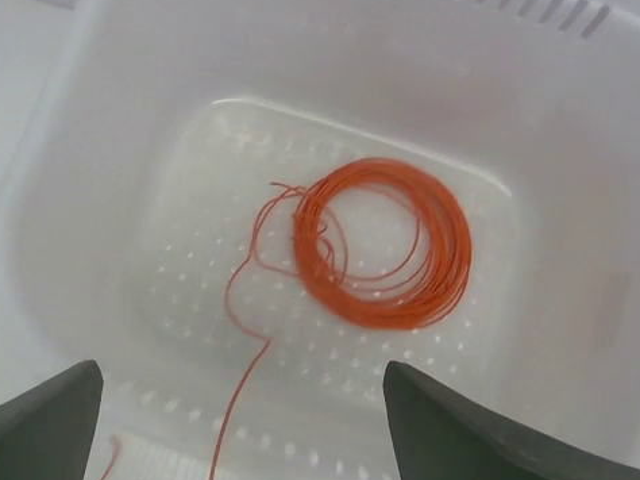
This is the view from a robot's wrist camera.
The remaining forward travel before the fingers are even with the white basket seen at (80,168) is 17.8 cm.
The arm's lateral step to align the jaws with the white basket seen at (80,168) is 9.6 cm to the left.
